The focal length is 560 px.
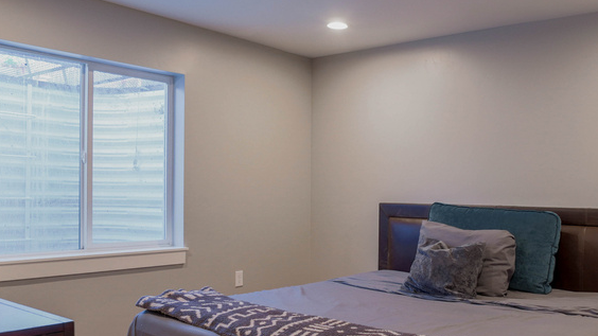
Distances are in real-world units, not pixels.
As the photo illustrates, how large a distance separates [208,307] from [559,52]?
2.67m

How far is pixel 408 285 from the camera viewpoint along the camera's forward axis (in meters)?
3.20

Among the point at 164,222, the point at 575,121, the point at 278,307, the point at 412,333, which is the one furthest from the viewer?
the point at 164,222

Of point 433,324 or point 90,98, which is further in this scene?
point 90,98

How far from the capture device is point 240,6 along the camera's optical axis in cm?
372

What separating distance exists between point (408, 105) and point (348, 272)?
1.49 meters

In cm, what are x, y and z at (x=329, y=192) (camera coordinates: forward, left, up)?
(489, -27, -21)

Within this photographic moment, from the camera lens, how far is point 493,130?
150 inches

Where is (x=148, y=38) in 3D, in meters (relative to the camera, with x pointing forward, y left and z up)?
(4.01, 0.97, 0.85)

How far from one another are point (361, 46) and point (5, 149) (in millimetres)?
2545

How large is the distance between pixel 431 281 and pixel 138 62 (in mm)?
2391

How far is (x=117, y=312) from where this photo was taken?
150 inches

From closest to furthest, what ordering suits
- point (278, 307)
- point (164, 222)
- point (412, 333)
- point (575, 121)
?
point (412, 333) → point (278, 307) → point (575, 121) → point (164, 222)

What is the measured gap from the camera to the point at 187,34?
421 centimetres

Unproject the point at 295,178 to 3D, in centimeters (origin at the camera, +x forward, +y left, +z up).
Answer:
(491, 2, -10)

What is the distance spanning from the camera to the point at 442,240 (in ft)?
10.8

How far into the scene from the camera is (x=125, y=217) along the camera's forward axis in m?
4.03

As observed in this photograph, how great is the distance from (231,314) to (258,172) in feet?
7.40

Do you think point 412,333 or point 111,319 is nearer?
point 412,333

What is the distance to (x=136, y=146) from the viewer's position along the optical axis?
162 inches

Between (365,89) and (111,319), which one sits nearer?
(111,319)

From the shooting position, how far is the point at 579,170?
3.36 meters

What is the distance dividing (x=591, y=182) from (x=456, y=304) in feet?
4.25
